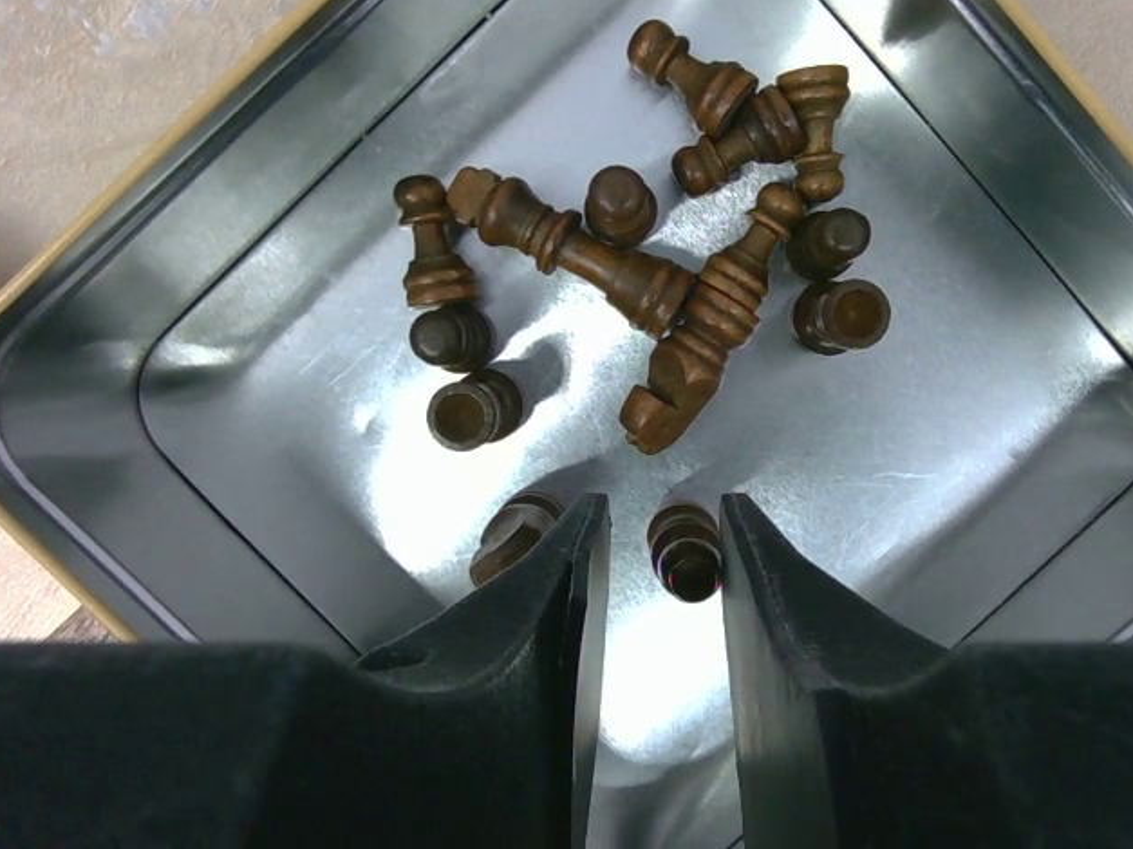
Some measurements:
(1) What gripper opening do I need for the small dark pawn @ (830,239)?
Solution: 1.3cm
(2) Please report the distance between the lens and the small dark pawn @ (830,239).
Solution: 15.5cm
